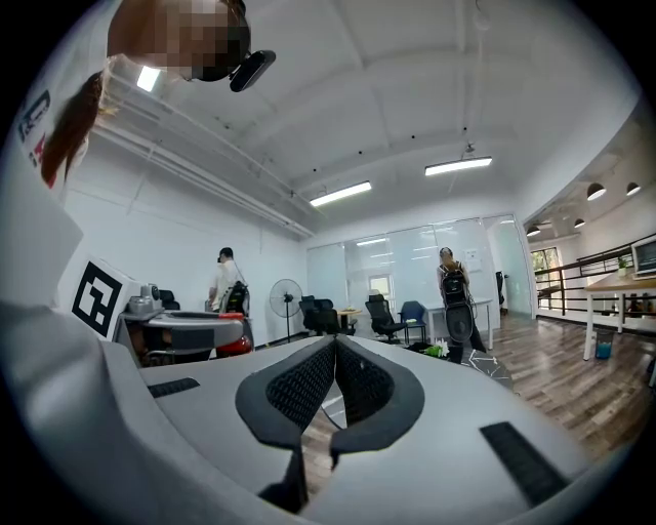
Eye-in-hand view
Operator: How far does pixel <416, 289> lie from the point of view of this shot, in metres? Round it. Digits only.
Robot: 2.99
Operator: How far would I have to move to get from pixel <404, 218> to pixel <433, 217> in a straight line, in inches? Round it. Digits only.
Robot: 25
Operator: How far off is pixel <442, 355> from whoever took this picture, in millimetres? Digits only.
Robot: 610
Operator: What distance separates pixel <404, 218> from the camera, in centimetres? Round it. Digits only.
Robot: 332
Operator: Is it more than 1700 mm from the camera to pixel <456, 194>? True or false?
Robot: True
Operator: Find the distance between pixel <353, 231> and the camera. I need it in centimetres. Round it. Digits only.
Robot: 381
